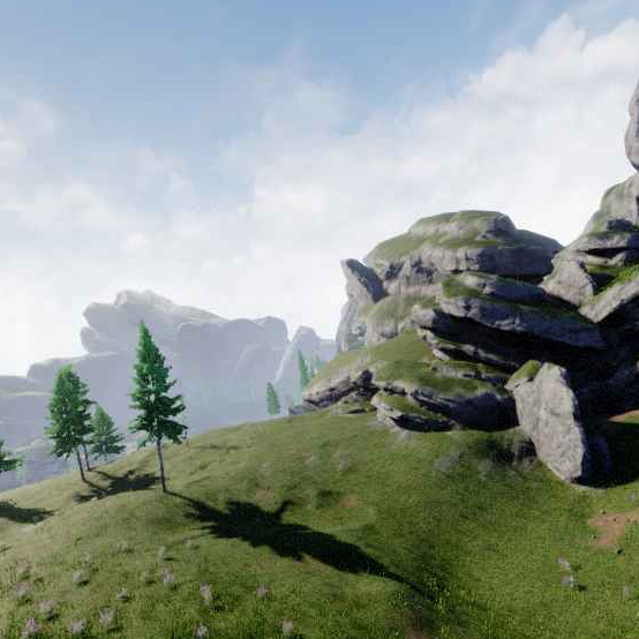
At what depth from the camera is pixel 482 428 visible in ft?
119

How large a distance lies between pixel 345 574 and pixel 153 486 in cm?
2231

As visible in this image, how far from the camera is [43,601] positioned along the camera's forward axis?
18.3 m

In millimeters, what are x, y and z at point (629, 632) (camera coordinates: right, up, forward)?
(13809, -13988, 16639)

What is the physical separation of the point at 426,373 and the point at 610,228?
25.6 metres

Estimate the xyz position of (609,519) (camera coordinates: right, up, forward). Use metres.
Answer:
(18.78, -12.98, 24.20)

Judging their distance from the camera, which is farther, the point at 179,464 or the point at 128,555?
the point at 179,464

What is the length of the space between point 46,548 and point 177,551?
9460 millimetres

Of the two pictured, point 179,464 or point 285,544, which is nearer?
point 285,544

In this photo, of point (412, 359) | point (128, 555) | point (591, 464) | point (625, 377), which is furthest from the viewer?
point (412, 359)

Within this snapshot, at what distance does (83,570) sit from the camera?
2067 cm

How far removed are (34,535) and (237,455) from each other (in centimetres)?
1932

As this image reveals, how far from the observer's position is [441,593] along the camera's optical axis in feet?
66.3

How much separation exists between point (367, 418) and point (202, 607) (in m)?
31.2

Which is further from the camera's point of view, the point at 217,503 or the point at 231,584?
the point at 217,503

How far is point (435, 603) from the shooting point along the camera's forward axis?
19.0 metres

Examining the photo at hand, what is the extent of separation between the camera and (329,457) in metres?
37.5

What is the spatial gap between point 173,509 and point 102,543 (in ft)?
19.7

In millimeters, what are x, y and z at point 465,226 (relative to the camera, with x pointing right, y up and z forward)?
(26597, 16888, 68161)

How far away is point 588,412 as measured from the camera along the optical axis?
3495cm

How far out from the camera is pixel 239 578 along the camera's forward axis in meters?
20.4

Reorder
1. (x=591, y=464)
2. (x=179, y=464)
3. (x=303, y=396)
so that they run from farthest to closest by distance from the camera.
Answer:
(x=303, y=396), (x=179, y=464), (x=591, y=464)

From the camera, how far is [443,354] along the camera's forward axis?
44205mm
